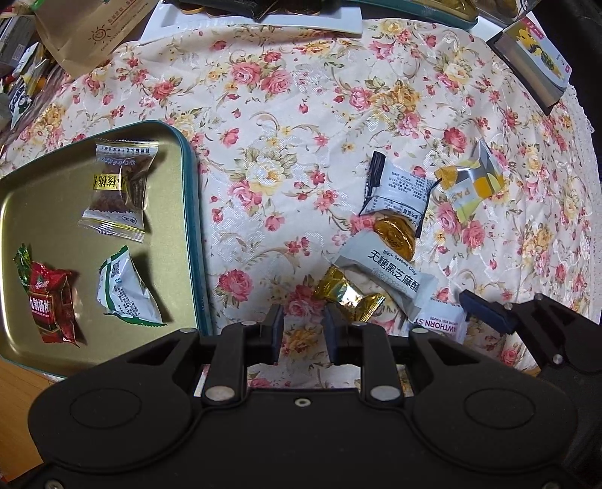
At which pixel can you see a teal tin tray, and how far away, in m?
(196, 225), 0.197 m

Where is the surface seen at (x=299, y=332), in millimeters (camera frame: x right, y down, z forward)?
(-3, 68, 212)

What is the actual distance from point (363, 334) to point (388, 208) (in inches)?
5.04

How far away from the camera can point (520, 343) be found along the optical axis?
0.224 m

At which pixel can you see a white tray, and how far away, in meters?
(301, 22), 0.209 meters

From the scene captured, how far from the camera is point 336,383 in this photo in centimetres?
21.2

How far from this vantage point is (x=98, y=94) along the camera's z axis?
207mm

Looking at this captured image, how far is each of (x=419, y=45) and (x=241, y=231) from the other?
0.260 m

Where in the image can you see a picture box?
(538, 63)

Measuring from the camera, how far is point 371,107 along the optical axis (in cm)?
22.2

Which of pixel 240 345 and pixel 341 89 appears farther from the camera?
pixel 341 89

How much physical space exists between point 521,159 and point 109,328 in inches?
18.05

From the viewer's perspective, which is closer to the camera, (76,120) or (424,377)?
(424,377)

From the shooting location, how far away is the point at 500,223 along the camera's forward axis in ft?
0.745

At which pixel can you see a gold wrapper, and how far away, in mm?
(349, 296), 203 mm

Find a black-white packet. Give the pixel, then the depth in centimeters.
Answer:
(398, 192), 19.9 centimeters

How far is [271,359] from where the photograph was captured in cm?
10.0

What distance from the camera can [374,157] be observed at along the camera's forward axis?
210 mm

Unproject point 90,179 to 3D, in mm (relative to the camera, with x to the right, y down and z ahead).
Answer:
(-204, -63, 207)

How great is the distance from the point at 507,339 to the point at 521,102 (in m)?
0.284

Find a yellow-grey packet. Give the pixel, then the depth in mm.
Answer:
(470, 184), 215 mm

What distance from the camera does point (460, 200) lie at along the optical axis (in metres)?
0.223

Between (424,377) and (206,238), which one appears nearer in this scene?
(424,377)
